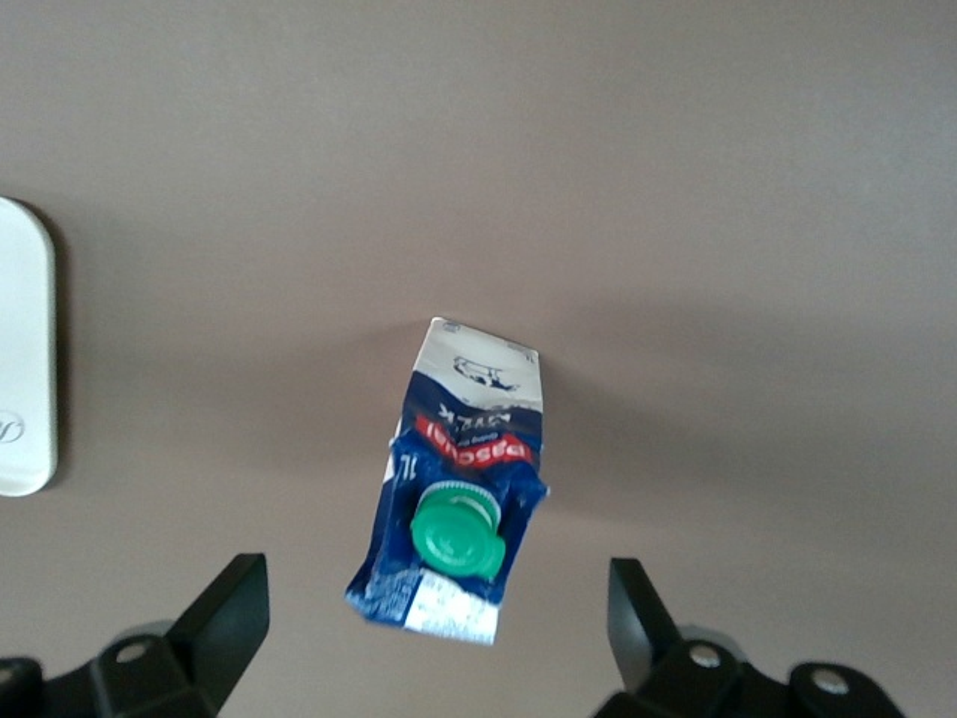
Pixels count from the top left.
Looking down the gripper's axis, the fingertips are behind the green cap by 3.9cm.
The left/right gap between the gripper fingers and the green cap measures 0.2cm right.
